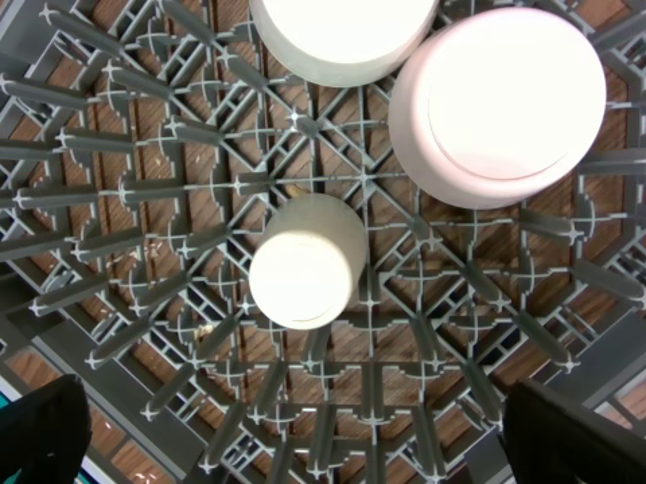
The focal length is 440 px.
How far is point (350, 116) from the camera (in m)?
0.325
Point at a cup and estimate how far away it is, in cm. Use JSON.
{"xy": [497, 105], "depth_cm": 22.5}
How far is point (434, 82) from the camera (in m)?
0.228
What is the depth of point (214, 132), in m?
0.319
